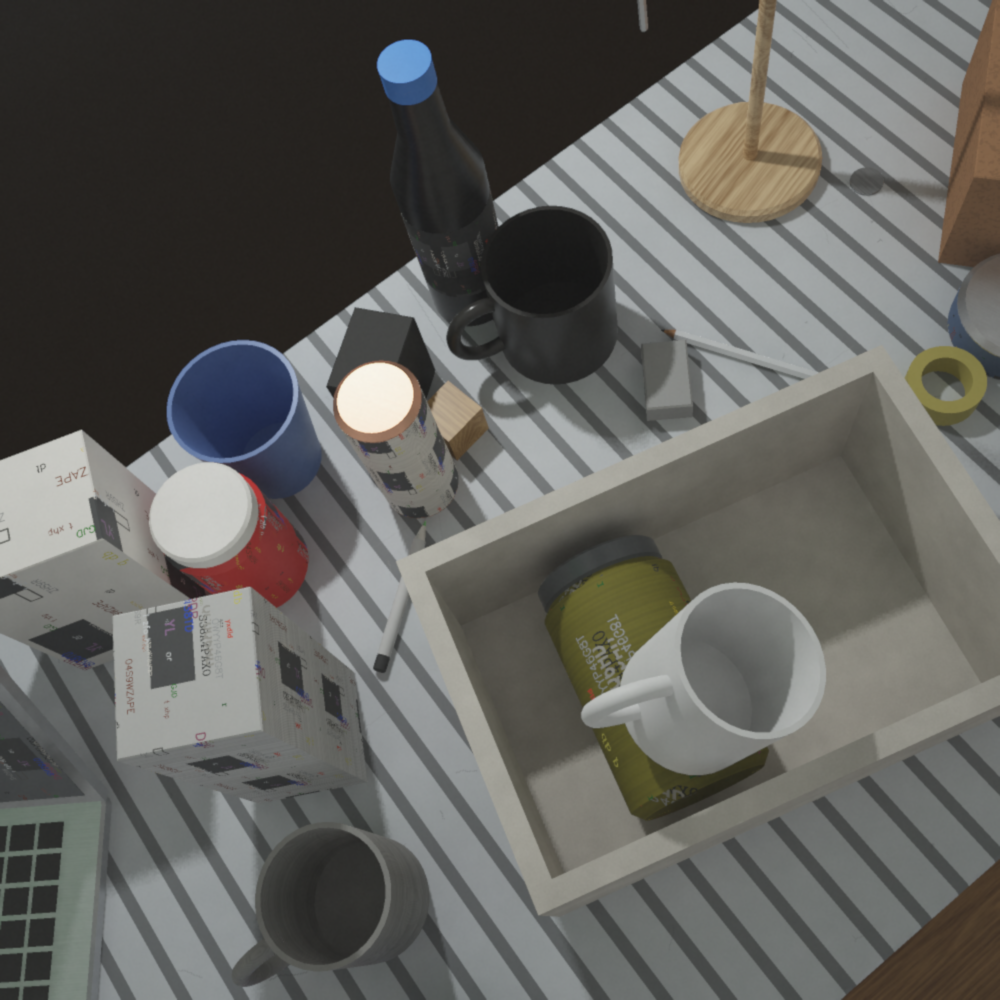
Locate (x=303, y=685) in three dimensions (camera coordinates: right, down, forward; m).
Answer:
(-0.106, 0.100, 0.579)

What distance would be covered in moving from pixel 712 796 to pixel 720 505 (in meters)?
0.184

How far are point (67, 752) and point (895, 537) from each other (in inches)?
20.73

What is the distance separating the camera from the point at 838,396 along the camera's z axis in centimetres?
61.3

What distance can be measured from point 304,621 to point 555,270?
0.305 metres

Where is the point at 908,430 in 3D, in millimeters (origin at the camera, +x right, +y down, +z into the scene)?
(225, -38, 589)

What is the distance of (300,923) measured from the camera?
61.3 centimetres

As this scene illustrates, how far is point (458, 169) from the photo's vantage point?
2.118 ft

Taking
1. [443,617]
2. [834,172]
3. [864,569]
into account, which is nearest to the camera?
[443,617]

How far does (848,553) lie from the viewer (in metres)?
0.684

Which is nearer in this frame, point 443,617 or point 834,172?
point 443,617

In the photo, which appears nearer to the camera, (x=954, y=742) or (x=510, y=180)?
(x=954, y=742)

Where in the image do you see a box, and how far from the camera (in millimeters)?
(78, 550), 578 millimeters

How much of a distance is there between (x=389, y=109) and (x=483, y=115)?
0.486 feet

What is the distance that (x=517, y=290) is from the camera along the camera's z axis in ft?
2.546

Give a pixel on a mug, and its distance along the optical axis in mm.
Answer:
(728,670), 586 mm

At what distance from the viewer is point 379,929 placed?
0.547m

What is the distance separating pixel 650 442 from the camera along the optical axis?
28.89 inches

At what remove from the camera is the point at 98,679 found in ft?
2.381
